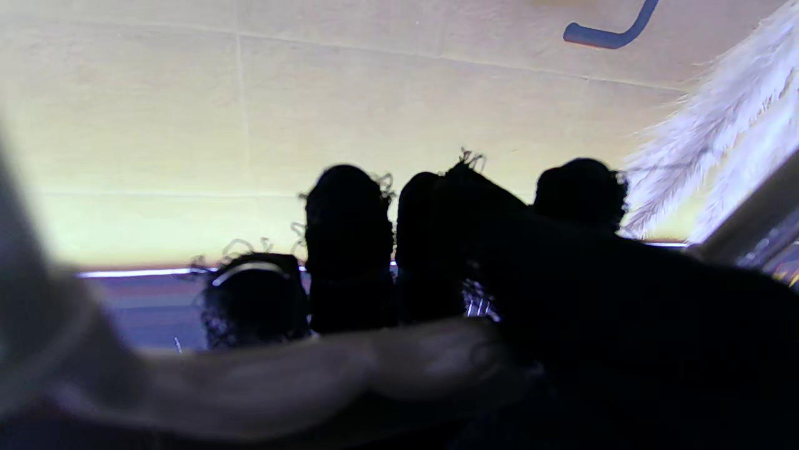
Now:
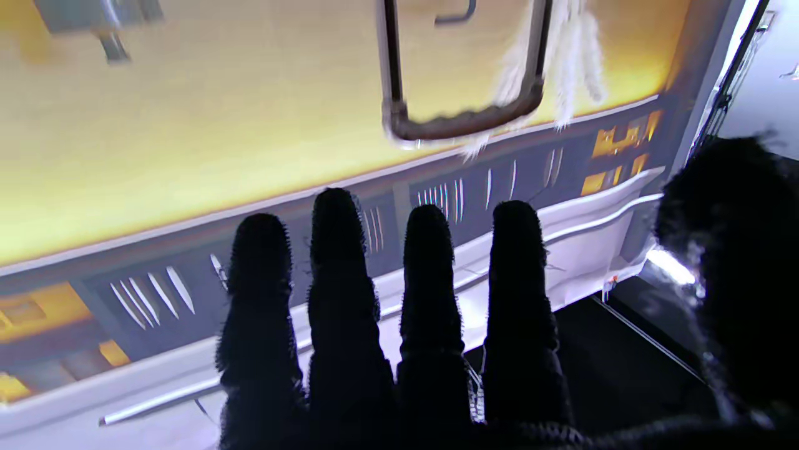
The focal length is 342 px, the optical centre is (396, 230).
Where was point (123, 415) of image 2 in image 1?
out of view
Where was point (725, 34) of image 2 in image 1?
out of view
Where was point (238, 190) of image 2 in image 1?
[122, 255]
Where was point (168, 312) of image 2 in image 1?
out of view
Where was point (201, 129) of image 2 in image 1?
[54, 129]
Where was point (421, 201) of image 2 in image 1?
hidden
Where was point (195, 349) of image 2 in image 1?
out of view
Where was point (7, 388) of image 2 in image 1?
out of view
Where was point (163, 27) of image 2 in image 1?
out of view
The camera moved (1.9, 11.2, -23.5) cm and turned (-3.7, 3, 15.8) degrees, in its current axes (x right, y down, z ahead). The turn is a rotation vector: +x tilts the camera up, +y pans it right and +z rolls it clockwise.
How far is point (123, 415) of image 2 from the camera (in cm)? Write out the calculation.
Same point in image 1: out of view, so can't triangulate
Estimated depth ≈ 53.4 cm
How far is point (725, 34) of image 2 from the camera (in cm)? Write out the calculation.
Same point in image 1: out of view, so can't triangulate
Estimated depth ≈ 75.4 cm
